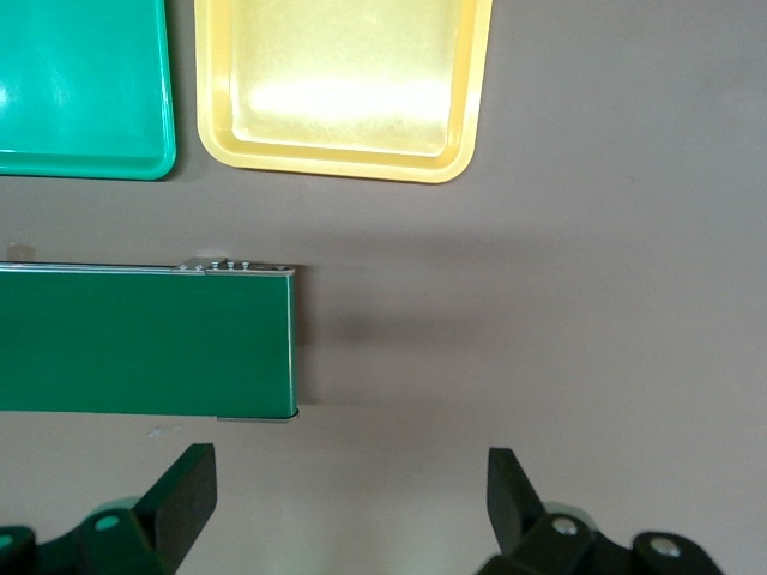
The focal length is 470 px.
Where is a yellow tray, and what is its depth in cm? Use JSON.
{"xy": [363, 89], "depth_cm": 45.4}
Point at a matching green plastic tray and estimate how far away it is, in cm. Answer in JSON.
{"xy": [86, 108], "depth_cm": 45.9}
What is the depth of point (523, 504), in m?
0.114
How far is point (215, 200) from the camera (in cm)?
48.4
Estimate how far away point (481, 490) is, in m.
0.580
